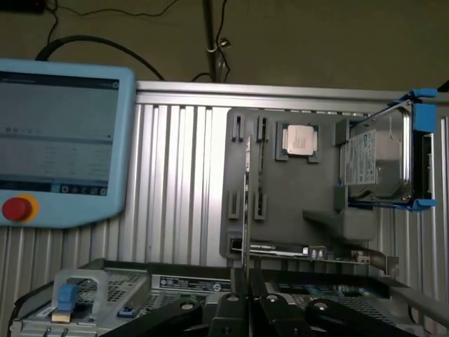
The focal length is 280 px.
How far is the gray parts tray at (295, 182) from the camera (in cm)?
40.6
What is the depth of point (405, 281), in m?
0.394
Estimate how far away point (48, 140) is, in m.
0.376
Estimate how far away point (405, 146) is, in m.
0.257
